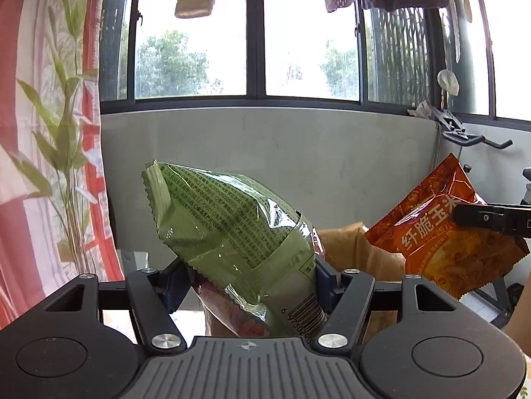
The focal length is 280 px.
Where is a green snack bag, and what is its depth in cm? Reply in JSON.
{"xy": [241, 236], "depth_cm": 11.0}
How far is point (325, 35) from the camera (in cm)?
159.2
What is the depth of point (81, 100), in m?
0.619
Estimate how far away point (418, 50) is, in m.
1.793
